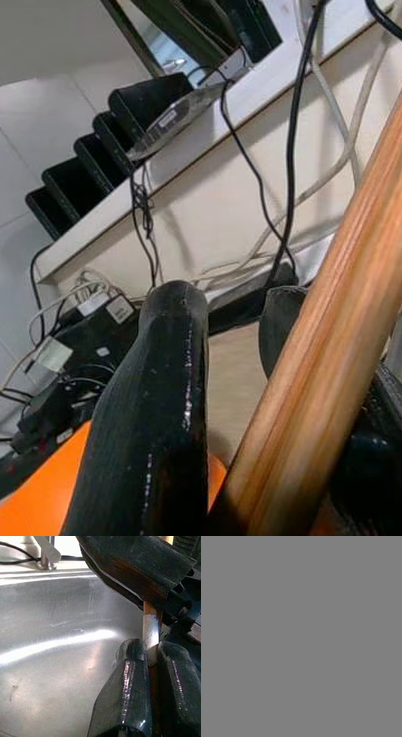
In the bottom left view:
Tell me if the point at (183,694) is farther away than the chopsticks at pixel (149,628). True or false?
False

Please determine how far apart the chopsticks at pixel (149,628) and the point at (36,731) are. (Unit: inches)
Approximately 14.1in

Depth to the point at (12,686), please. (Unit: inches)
Approximately 17.9in

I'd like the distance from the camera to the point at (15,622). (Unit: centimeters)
Approximately 48.3cm

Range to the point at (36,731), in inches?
Approximately 15.4in

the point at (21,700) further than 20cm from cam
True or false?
True

